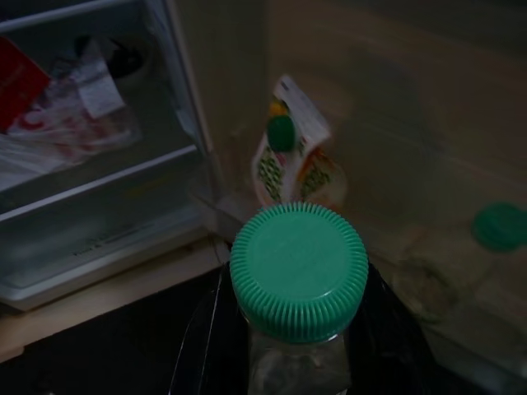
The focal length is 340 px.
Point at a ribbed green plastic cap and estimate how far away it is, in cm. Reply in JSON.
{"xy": [299, 259], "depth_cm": 7.1}
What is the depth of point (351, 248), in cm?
7.3
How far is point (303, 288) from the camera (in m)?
0.07
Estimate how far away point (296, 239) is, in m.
0.07
